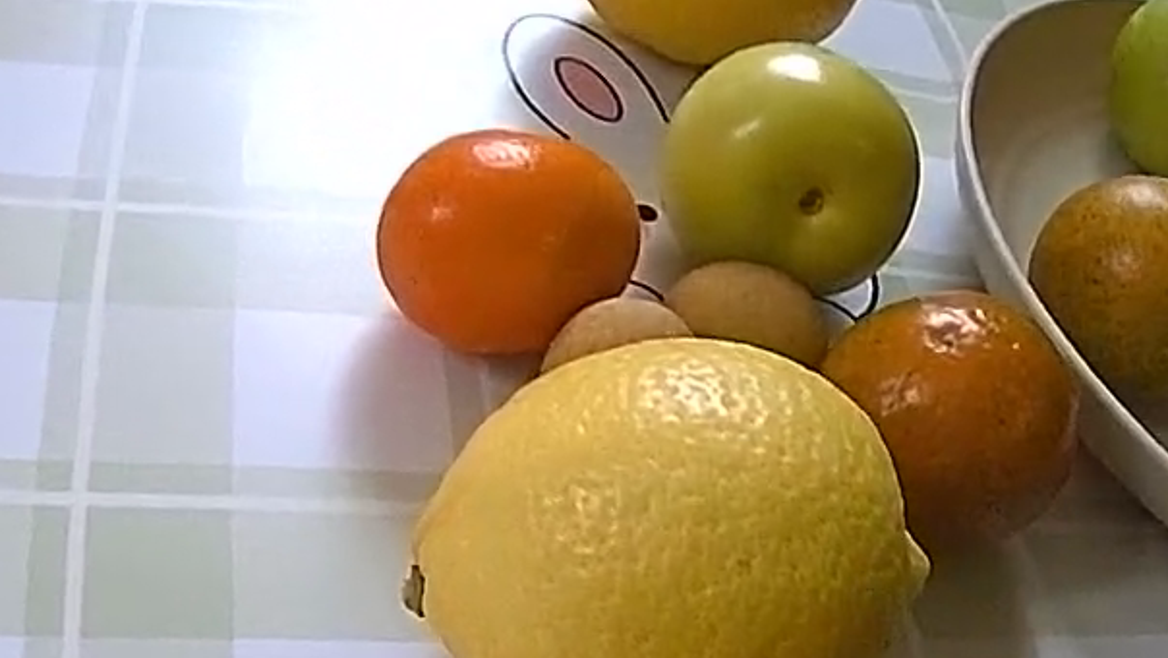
If I flick the green apple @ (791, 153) sideways toward whichever left-or-right border of the image is closest, does it go left or right? Format: JSON

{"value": "right"}

If the photo is revealed on screen with a downward wipe, which of the green apple or the lemon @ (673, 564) shows up first? Format: JSON

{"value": "the green apple"}

Which half of a non-mirrored copy of this photo contains the green apple, left or right? Format: JSON

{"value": "right"}

Viewing this photo on a small screen that starts at the top and scrolls down, which of the lemon or the green apple comes into view first? Format: JSON

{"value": "the green apple"}

